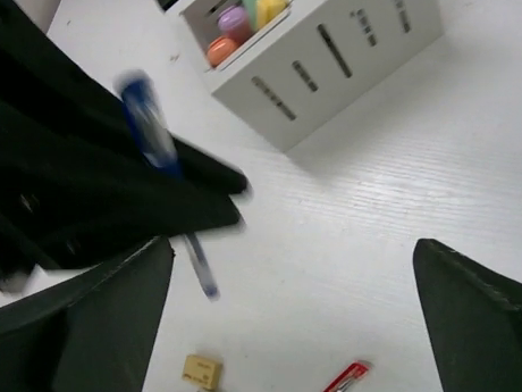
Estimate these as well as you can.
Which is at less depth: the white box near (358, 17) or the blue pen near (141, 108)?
blue pen
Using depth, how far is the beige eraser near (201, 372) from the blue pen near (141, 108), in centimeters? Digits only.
30.9
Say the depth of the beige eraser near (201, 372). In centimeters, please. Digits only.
39.6
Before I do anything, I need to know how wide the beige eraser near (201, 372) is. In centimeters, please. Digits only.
2.4
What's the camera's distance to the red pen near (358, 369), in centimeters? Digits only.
34.5
